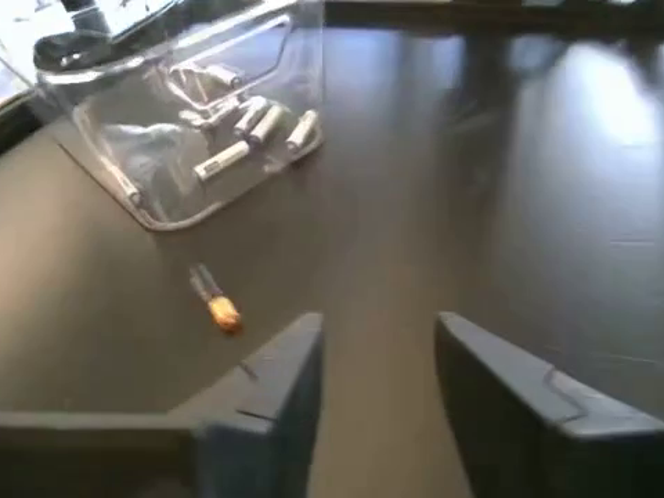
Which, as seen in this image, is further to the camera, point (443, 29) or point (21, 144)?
point (443, 29)

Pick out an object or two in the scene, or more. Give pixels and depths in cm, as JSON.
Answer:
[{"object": "lone battery", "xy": [213, 299], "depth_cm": 24.0}]

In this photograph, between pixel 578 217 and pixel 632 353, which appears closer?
pixel 632 353

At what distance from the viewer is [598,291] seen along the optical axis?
22.2 centimetres

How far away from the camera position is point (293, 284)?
24.4cm

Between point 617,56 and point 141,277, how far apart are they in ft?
1.393

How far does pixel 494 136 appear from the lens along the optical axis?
323mm

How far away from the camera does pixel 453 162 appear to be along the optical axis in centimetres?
30.7

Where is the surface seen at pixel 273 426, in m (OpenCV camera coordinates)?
(-0.008, 0.024, 0.060)

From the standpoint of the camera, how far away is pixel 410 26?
480mm

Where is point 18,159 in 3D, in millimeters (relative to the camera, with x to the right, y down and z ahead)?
(-260, -74, 366)

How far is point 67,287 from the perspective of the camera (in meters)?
0.259

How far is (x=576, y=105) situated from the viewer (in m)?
0.342

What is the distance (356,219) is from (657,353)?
0.164m

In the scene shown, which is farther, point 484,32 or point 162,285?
point 484,32

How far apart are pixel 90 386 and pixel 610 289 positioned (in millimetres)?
258

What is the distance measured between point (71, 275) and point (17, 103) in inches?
9.58

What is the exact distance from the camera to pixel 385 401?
19.3 cm
